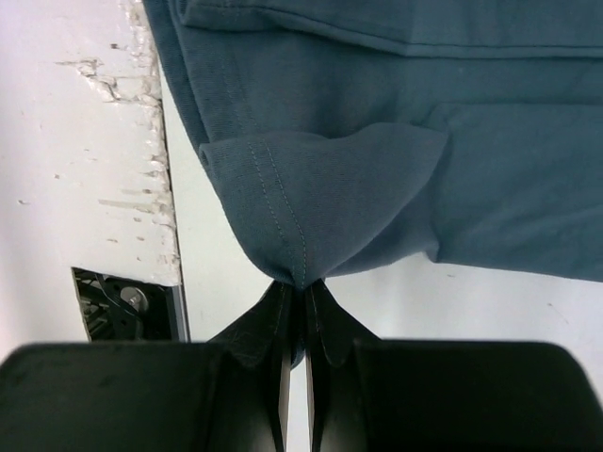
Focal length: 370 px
distance from camera to pixel (36, 129), in centimetres? Answer: approx. 31.7 cm
Out of pixel (384, 283) and pixel (375, 111), which one is the farther away? Answer: pixel (384, 283)
How far is pixel (45, 332) from where the picture was taken, in centimetres? Answer: approx. 41.9 cm
Pixel (483, 157) vs pixel (479, 277), which is nearer the lens? Answer: pixel (483, 157)
